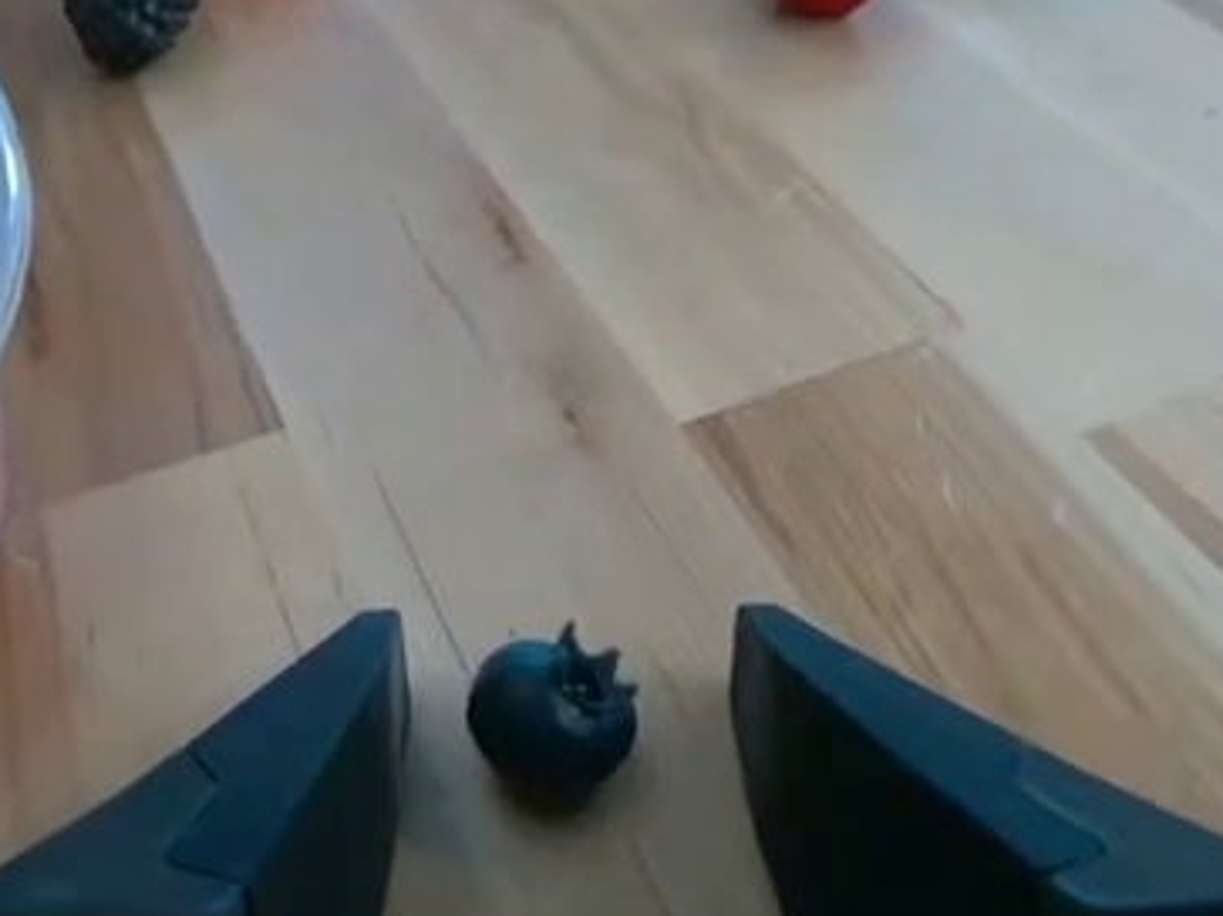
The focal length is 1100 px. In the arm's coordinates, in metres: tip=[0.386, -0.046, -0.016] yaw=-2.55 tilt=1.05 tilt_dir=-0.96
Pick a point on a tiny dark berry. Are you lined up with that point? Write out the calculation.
Tiny dark berry: at (554, 715)
Where the gripper would land if lowered straight down: (585, 658)
Error right in the picture ≈ -0.005 m
Error up in the picture ≈ -0.009 m
Picture right, in the arm's axes = (cos(yaw), sin(yaw)) = (cos(-2.55), sin(-2.55)) = (-0.830, -0.558)
Picture up, in the arm's axes = (-sin(yaw), cos(yaw)) = (0.558, -0.830)
Move = error right × picture right + error up × picture up = -0.005 × (-0.830, -0.558) + (-0.009) × (0.558, -0.830) = (-0.001, 0.010) m
Goal = tip + move = (0.386, -0.046) + (-0.001, 0.010) = (0.385, -0.036) m
Distance to move = √((-0.001)² + 0.010²) = 0.010 m
Lined up (within 0.02 m)? 0.010 < 0.02, so yes
